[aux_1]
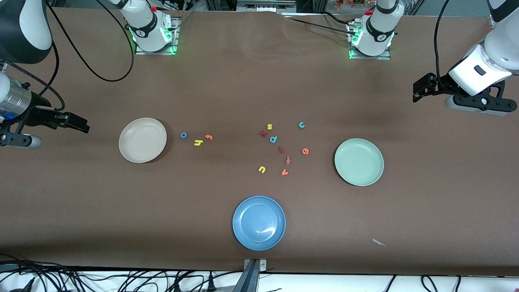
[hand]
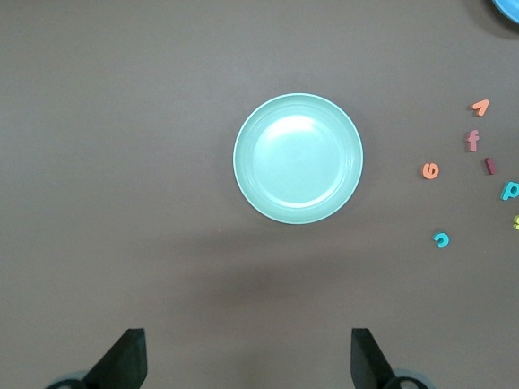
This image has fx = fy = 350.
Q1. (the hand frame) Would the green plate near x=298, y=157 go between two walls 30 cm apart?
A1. yes

